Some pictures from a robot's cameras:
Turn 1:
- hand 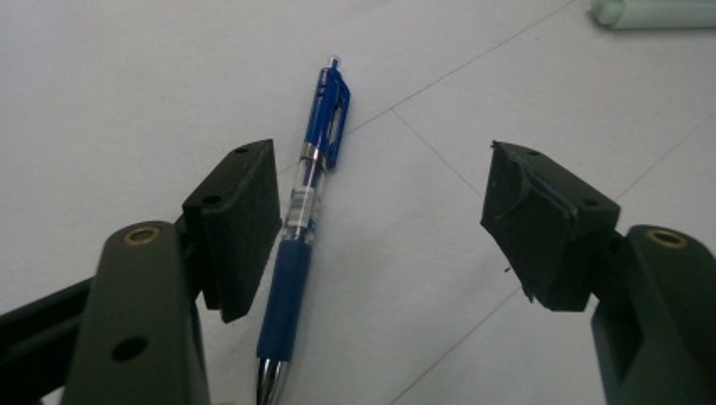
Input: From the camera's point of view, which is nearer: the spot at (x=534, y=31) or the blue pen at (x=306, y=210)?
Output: the blue pen at (x=306, y=210)
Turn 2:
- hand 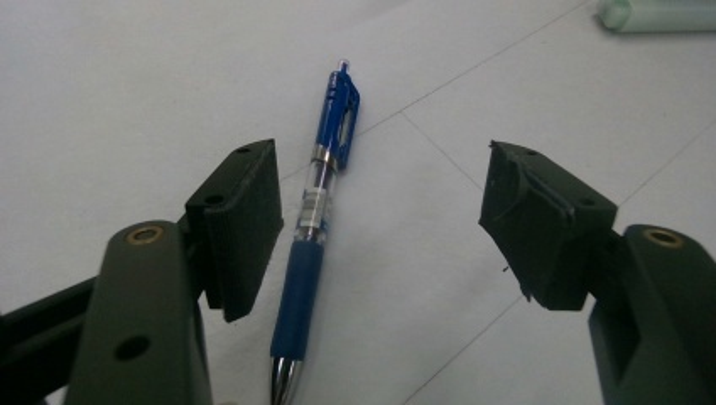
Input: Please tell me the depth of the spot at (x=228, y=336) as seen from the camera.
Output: around 122 mm
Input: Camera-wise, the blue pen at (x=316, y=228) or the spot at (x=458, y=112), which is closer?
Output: the blue pen at (x=316, y=228)
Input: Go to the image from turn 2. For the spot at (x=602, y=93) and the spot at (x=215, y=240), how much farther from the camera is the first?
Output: around 101 mm
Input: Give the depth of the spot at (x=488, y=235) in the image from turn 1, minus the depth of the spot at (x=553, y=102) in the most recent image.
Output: -34 mm
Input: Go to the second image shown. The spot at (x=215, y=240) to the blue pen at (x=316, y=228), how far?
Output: around 58 mm
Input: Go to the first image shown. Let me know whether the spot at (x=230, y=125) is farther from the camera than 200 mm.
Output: no
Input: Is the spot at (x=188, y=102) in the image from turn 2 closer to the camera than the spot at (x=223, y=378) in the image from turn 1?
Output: no
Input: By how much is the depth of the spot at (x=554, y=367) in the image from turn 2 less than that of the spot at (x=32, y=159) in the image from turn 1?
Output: 34 mm
